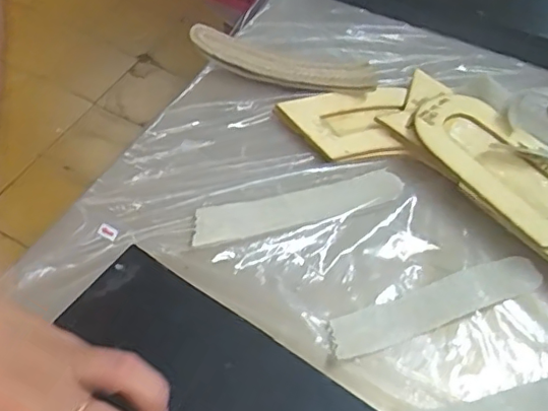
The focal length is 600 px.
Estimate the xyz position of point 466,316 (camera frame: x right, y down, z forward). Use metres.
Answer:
(0.111, 0.064, 0.362)

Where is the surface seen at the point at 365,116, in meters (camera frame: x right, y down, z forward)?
(0.066, -0.066, 0.442)

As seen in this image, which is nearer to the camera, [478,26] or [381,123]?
[381,123]

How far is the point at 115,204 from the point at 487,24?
34.9 centimetres

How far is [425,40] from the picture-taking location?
514 millimetres

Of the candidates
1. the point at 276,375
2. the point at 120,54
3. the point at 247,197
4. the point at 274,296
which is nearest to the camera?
the point at 276,375

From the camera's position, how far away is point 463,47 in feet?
1.679

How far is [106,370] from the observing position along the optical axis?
0.770ft

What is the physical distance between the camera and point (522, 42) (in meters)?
0.506

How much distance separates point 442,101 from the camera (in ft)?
1.437

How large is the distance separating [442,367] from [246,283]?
118mm

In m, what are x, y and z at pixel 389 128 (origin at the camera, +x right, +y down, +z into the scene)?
(0.081, -0.055, 0.430)

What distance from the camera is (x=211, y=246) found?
366 millimetres

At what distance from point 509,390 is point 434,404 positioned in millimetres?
45

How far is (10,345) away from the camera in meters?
0.227

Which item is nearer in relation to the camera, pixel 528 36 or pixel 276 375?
pixel 276 375

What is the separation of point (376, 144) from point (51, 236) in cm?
22.9

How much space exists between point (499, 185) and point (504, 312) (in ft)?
0.273

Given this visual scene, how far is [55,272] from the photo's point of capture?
0.343 m

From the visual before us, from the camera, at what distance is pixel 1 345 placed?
22.5cm

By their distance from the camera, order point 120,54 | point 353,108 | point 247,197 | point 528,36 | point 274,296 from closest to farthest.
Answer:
1. point 274,296
2. point 247,197
3. point 353,108
4. point 528,36
5. point 120,54

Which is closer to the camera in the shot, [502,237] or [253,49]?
[502,237]

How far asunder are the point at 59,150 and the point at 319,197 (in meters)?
1.061
